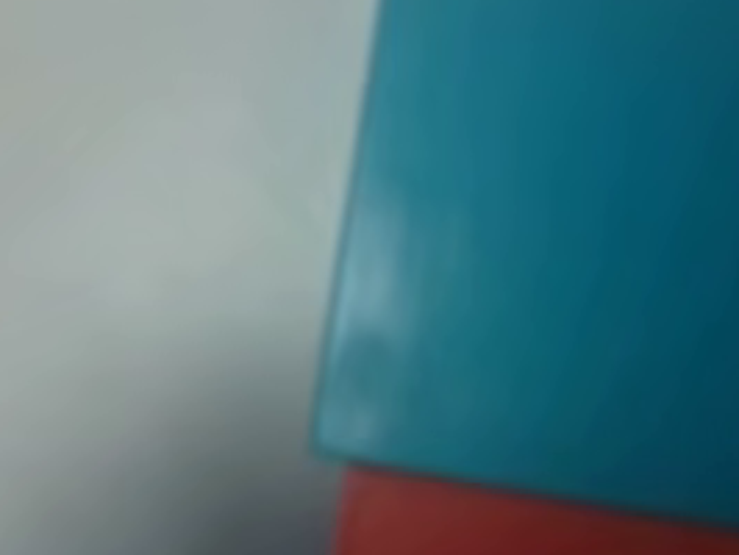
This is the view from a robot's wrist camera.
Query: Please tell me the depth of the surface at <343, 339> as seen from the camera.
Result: 4.7 in
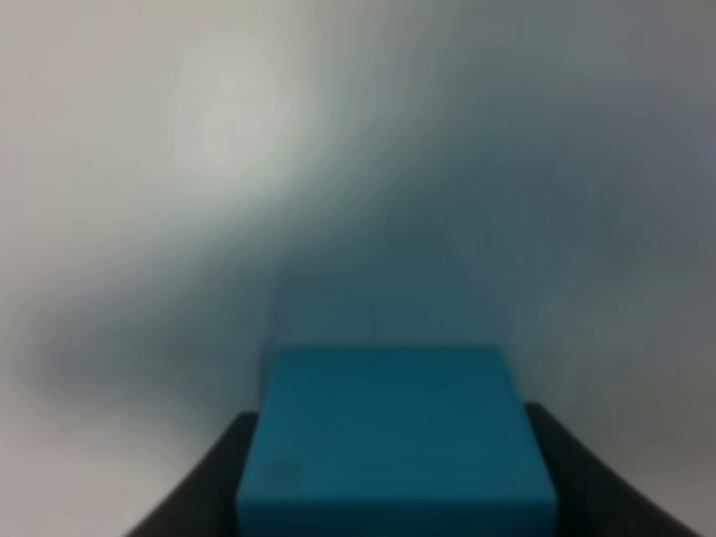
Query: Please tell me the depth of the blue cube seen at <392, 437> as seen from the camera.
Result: 4.0 in
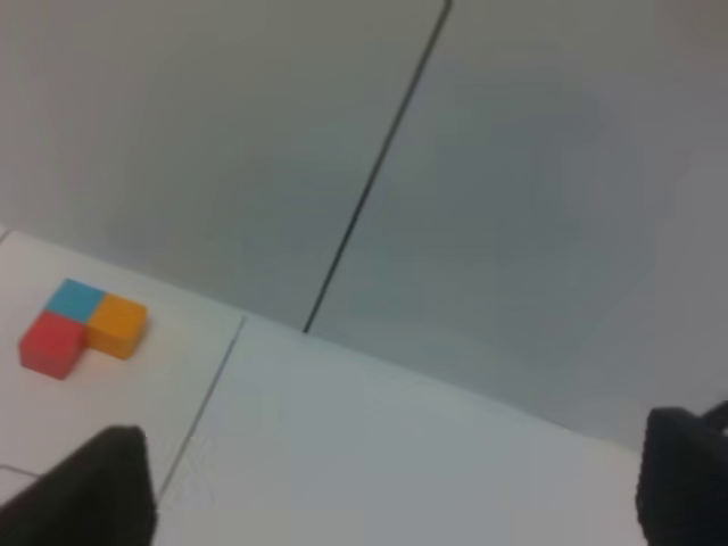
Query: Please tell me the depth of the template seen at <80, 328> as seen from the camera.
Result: 23.7 in
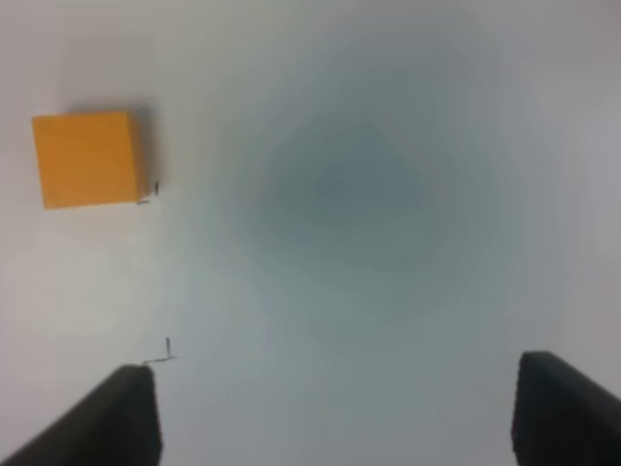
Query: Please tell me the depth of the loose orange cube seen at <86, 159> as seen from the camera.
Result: 10.1 in
